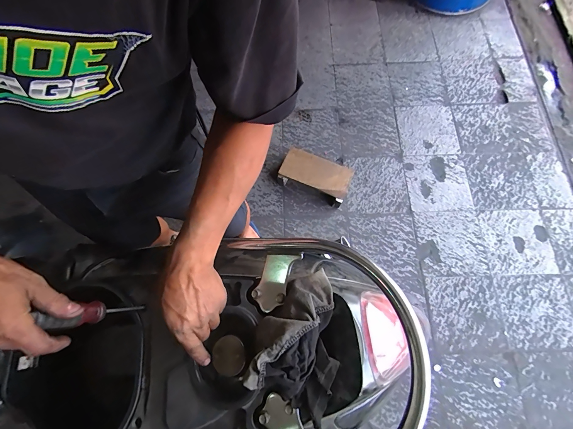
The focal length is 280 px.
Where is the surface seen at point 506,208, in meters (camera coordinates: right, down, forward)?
(0.986, -0.027, 1.234)

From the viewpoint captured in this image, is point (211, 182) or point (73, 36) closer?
point (73, 36)

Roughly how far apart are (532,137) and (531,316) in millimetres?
831

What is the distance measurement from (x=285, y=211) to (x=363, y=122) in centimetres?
60.9

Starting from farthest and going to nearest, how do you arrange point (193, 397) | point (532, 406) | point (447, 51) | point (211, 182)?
point (447, 51) > point (532, 406) > point (193, 397) > point (211, 182)

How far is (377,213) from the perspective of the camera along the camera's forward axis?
1253mm

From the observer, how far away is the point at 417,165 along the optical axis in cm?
131.1

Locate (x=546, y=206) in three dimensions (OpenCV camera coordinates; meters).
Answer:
(1.152, -0.035, 1.217)

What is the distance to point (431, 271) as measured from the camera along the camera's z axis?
3.801 feet

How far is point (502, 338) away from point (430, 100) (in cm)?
112.9

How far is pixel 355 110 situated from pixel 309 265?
1.173m

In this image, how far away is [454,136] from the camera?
133.4 centimetres

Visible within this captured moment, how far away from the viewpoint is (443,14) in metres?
1.616

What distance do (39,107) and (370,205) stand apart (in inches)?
47.09

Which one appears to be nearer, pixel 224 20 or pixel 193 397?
pixel 224 20

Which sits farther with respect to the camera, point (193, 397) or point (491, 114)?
point (491, 114)

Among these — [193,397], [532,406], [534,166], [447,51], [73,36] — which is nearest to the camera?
[73,36]

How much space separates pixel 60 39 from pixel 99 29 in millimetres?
25

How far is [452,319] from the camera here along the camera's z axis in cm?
111.0

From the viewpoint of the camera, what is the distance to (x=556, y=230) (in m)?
1.179

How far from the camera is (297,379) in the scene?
0.347 meters

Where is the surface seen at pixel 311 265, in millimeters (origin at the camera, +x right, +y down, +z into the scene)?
(43, 89, 480)

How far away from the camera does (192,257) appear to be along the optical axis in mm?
364
